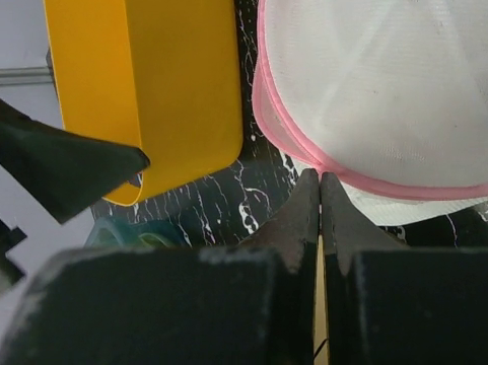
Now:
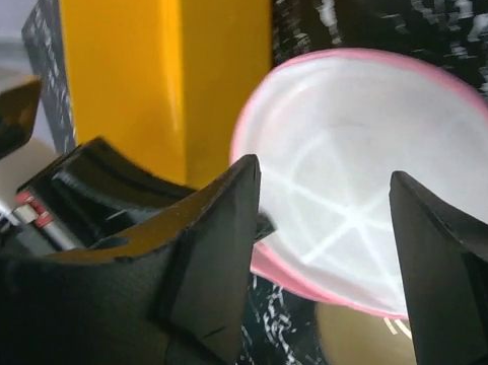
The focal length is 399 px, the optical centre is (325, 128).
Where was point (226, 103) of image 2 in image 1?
[186, 83]
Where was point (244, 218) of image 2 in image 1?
on the gripper
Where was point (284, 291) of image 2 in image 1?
hidden
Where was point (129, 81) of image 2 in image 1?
[117, 82]
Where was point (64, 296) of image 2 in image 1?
on the gripper
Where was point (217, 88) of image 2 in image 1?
[174, 67]
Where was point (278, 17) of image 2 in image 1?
out of view
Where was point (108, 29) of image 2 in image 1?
[93, 33]
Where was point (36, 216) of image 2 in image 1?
out of view
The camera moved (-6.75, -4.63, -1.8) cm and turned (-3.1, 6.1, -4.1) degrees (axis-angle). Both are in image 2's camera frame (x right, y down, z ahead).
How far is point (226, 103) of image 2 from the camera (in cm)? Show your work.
Match in image 1: (186, 83)
Lens distortion: small
With the camera's turn undone = (186, 83) rotated by (3.1, -6.1, 4.1) degrees = (140, 47)
Disparity in x = 140 − 226 = -86 px
Pixels from centre = 140 − 325 = -185 px
Depth = (focal length × move right − pixels from centre × move ahead) ÷ disparity = (399 × (-6.75) − (-185) × (-1.8)) ÷ (-86) = (-2693.25 − 333) ÷ (-86) = -3026.25 ÷ (-86) = 35.2 cm
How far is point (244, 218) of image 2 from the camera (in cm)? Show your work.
Match in image 1: it moves with the camera, so can't triangulate
Estimated depth ≈ 11.9 cm
